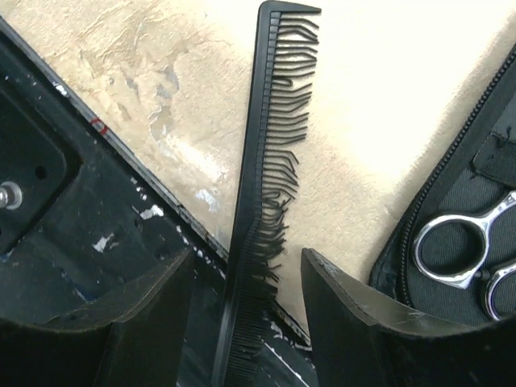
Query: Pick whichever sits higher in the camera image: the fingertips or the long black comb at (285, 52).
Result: The long black comb at (285, 52) is higher in the camera image.
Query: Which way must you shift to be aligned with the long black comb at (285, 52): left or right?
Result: I'd say right.
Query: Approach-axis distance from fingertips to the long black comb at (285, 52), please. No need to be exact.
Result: Looks like 6 centimetres.
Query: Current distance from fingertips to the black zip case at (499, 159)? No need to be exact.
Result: 10 centimetres away.
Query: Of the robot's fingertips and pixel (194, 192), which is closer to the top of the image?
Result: Pixel (194, 192) is nearer the top of the image than the robot's fingertips.
